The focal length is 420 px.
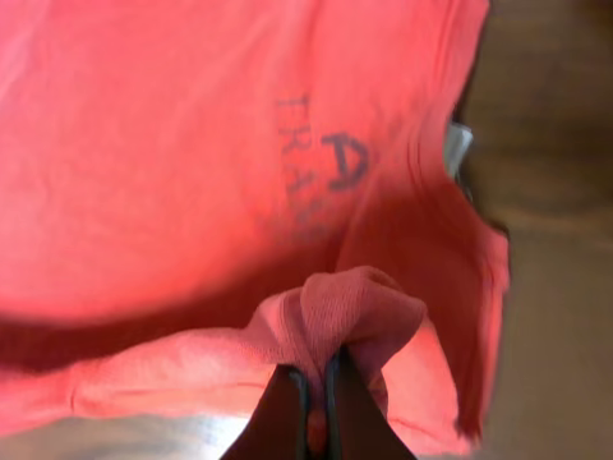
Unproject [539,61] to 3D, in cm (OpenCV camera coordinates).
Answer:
(14.1, -10.2, 24.5)

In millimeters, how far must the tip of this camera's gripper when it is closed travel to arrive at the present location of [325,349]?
12

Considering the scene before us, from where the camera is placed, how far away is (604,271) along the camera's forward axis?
0.23 metres

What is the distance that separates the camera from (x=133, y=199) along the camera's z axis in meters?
0.31

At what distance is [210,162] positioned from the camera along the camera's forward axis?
0.30 metres

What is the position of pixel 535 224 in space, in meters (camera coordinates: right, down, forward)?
(0.135, -0.003, 0.239)

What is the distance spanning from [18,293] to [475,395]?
34.1 cm

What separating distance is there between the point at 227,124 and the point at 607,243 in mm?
249

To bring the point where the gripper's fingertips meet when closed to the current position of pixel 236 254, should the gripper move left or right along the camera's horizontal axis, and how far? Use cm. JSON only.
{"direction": "left", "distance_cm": 5.0}

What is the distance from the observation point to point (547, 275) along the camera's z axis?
23.5 cm

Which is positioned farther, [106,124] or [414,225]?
[106,124]

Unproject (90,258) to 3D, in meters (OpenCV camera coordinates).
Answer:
(-0.164, 0.022, 0.317)

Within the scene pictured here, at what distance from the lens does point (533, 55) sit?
0.25m

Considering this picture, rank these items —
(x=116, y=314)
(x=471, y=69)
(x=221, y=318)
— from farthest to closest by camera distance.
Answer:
(x=116, y=314), (x=221, y=318), (x=471, y=69)

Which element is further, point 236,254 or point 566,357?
point 236,254

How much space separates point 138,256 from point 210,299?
0.07 m

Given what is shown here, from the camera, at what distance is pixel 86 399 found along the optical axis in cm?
29.7

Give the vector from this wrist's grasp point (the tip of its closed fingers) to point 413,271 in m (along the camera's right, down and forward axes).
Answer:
(0.063, -0.009, 0.155)

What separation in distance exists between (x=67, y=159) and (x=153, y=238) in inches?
3.93

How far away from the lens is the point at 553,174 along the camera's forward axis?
239mm

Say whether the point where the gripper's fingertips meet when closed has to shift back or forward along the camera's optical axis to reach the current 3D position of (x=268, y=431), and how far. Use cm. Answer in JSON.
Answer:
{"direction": "back", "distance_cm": 3.5}

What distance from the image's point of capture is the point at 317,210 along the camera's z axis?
276 millimetres

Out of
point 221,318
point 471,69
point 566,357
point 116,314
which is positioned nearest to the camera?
point 566,357

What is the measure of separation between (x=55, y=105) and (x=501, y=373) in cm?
37.6

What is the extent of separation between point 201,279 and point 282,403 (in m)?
0.24

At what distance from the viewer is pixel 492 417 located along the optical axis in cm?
23.7
